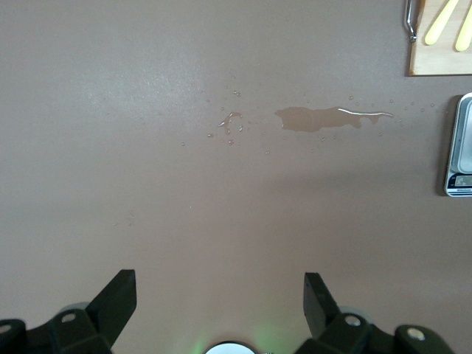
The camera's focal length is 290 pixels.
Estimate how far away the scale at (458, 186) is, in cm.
57.7
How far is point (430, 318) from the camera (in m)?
0.68
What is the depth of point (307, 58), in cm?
53.3
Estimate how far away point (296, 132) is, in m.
0.57
